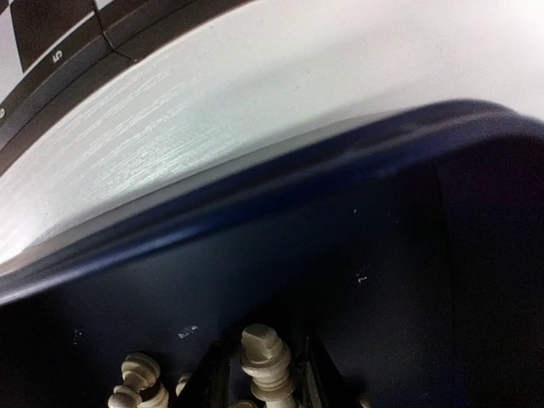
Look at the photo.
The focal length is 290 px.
The camera's distance to pixel (140,51) comes out to 6.9 centimetres.
From the lens, pixel (342,96) is about 7.4 centimetres away.
Pixel (65,262) is at a depth of 9.1 centimetres.
Measured point to point, pixel (65,262) and pixel (140,51) are 7.9 centimetres apart.
From the viewpoint of this photo, pixel (181,237) is 8.4 centimetres away.
The straight-line distance between pixel (335,38) and pixel (171,295) is 9.4 centimetres.
